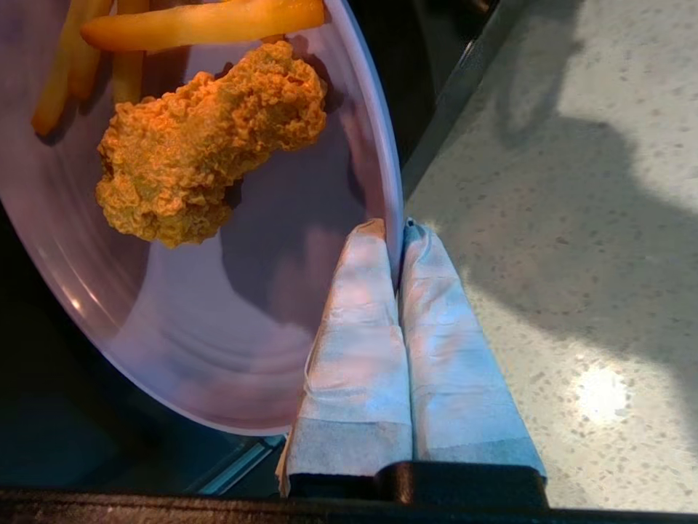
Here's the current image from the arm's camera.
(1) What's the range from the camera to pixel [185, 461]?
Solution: Approx. 31.6 cm
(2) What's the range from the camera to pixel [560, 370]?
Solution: Approx. 22.3 cm
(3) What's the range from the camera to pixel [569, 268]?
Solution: Approx. 21.0 cm
